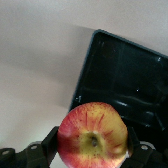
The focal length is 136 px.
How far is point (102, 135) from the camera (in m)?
0.122
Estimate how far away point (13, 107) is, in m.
0.454
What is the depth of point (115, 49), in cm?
34.6
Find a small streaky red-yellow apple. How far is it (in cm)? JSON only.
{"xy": [93, 126], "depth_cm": 12.3}
